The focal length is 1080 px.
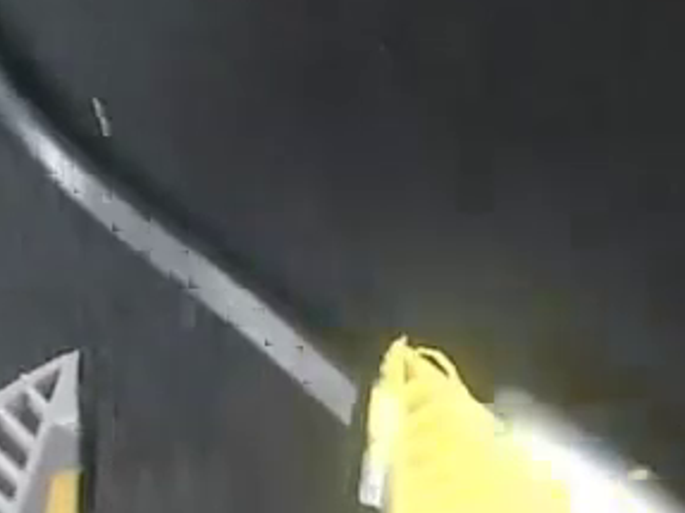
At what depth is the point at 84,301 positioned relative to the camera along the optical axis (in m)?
0.158

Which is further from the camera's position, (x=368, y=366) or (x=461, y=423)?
(x=368, y=366)

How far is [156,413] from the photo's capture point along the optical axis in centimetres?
16.2

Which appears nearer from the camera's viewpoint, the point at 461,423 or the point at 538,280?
the point at 461,423

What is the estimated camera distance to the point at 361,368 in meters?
0.164

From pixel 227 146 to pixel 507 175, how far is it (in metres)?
0.040

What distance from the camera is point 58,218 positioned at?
0.156 m

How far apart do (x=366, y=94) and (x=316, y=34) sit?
1.1 cm

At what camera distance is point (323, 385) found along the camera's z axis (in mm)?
164

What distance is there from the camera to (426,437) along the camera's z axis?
114 mm

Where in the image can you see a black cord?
(60, 168)

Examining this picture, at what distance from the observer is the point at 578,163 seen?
0.529ft

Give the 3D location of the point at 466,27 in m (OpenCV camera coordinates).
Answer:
(0.017, -0.032, 0.156)

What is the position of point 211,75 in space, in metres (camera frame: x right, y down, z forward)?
(-0.019, -0.026, 0.154)

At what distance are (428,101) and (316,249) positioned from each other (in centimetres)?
2.7

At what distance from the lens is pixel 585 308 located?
0.165 metres

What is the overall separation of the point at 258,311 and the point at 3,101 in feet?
0.159
